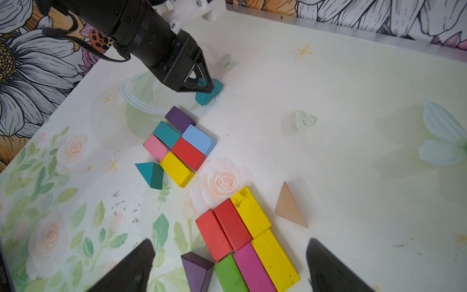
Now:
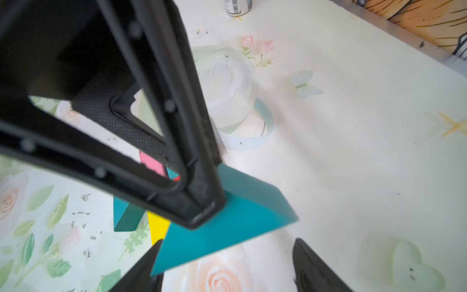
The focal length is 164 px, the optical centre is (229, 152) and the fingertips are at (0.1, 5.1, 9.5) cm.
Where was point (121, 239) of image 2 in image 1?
[155, 198]
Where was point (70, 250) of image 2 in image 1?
[122, 227]
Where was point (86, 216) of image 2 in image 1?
[123, 203]
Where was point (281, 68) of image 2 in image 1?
[213, 58]
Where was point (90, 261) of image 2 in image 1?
[139, 222]
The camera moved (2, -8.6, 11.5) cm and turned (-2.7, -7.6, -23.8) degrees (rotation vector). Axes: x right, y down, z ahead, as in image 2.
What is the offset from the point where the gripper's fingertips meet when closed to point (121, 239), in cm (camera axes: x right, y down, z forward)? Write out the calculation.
In image 1: (155, 198)
Lens distortion: small
Corrected for the turn = (155, 198) rotated by (2.7, 7.6, 23.8) degrees = (170, 160)
Shift in y = 160 - 239 = -79 px
Pixels from centre = 160 - 152 = 8 px
Depth = (focal length * move down - pixels from centre * move ahead) / shift = (164 * (-8.6) - 8 * 11.5) / (-79) = (-1410.4 - 92) / (-79) = -1502.4 / (-79) = 19.0 cm
Right of the camera ~ -12.5 cm
Down from the camera ~ 9.4 cm
Offset = (right, down, depth) - fingertips = (-12.5, 9.4, 19.0) - (0.1, 5.1, 9.5) = (-12.6, 4.3, 9.5) cm
Would closing now pinch that exact spot? no
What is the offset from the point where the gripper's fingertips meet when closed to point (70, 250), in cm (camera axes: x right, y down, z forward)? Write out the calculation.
In image 1: (122, 227)
Lens distortion: small
Corrected for the turn = (122, 227) rotated by (2.7, 7.6, 23.8) degrees = (134, 172)
Shift in y = 172 - 250 = -78 px
Pixels from centre = 172 - 152 = 20 px
Depth = (focal length * move down - pixels from centre * move ahead) / shift = (164 * (-8.6) - 20 * 11.5) / (-78) = (-1410.4 - 230) / (-78) = -1640.4 / (-78) = 21.0 cm
Right of the camera ~ -20.5 cm
Down from the camera ~ 11.7 cm
Offset = (right, down, depth) - fingertips = (-20.5, 11.7, 21.0) - (0.1, 5.1, 9.5) = (-20.6, 6.6, 11.5) cm
Would closing now pinch that exact spot? no
